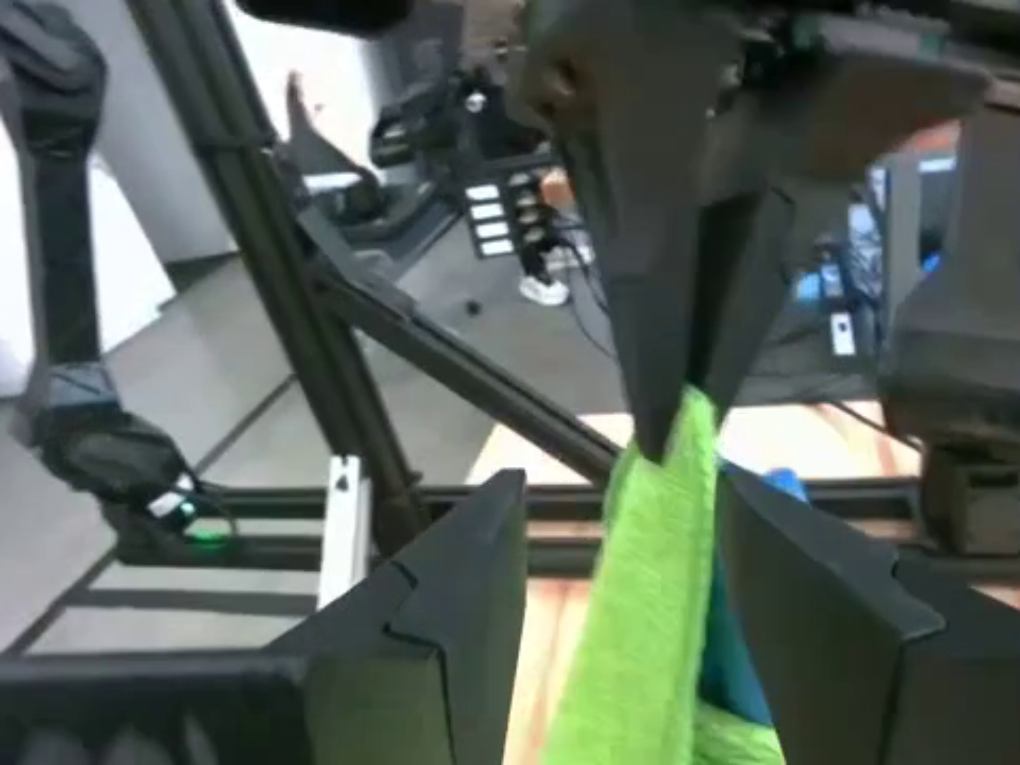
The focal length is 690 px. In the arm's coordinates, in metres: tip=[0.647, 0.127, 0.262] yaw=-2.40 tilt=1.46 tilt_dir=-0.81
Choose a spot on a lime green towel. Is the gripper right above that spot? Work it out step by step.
Lime green towel: at (634, 721)
Where the gripper would land: (660, 599)
Error right in the picture ≈ -0.008 m
Error up in the picture ≈ -0.015 m
Picture right, in the arm's axes = (cos(yaw), sin(yaw)) = (cos(-2.40), sin(-2.40)) = (-0.737, -0.675)
Picture up, in the arm's axes = (-sin(yaw), cos(yaw)) = (0.675, -0.737)
Move = error right × picture right + error up × picture up = -0.008 × (-0.737, -0.675) + (-0.015) × (0.675, -0.737) = (-0.004, 0.016) m
New position = tip + move = (0.647, 0.127) + (-0.004, 0.016) = (0.643, 0.143) m
Length of the move = √((-0.004)² + 0.016²) = 0.016 m
Lined up (within 0.02 m)? 0.016 < 0.02, so yes
